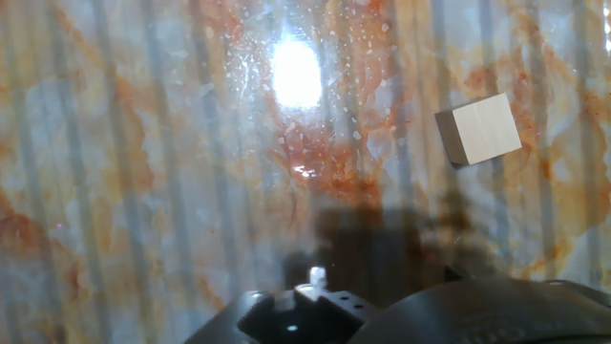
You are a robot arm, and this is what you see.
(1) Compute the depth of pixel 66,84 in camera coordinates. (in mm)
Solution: 414 millimeters
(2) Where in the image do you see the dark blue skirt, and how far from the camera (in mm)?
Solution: dark blue skirt not found
